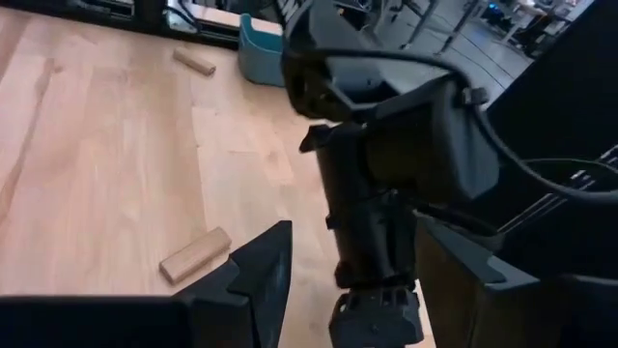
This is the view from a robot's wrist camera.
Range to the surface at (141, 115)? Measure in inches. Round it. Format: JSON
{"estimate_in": 18}
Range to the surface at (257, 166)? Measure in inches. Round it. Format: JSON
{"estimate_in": 19}
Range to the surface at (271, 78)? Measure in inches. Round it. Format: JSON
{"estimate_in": 24}
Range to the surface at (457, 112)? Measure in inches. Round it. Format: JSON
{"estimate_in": 7}
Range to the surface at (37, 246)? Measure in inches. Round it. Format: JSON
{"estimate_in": 12}
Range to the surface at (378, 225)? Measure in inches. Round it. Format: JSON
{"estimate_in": 9}
